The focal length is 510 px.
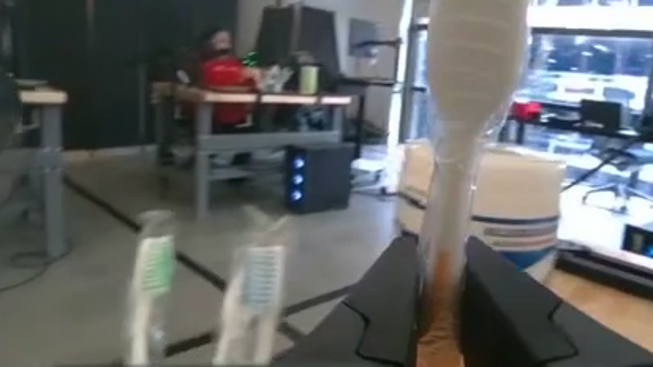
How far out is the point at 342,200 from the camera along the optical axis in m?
4.123

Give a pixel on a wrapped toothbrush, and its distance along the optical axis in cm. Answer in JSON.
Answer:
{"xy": [476, 70], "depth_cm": 8.3}

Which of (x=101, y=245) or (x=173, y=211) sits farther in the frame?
(x=173, y=211)

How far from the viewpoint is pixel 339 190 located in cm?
409.9

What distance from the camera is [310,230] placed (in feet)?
11.859

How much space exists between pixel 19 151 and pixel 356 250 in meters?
1.918

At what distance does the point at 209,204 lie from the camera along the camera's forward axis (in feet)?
13.407

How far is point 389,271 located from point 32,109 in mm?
3214

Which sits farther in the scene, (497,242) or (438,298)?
(497,242)

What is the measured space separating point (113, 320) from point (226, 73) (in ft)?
6.375

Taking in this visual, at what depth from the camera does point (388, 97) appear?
5.175 metres

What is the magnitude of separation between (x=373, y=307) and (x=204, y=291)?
2.717m

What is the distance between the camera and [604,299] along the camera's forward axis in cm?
61.1

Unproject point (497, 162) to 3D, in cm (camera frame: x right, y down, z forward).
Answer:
(9.9, -1.2, 28.6)

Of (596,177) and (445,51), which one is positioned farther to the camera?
(596,177)

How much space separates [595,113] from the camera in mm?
3690

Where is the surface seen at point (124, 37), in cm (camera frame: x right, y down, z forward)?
(-173.3, -127.0, 463.6)

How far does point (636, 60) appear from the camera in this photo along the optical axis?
4156 mm
